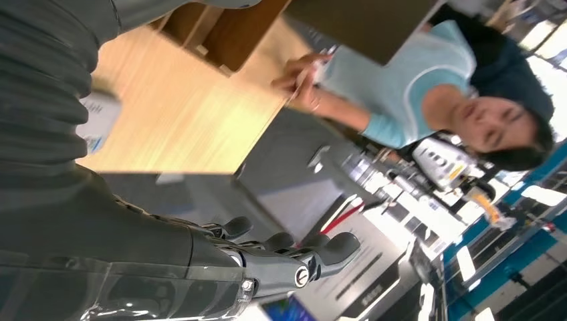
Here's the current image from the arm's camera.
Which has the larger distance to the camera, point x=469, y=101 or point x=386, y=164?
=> point x=386, y=164
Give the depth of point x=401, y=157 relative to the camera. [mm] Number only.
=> 2180
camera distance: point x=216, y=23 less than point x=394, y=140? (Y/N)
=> Y
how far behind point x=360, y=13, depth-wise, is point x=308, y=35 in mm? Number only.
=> 248
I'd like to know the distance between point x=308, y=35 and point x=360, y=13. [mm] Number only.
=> 265
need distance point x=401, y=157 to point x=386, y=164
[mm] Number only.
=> 144
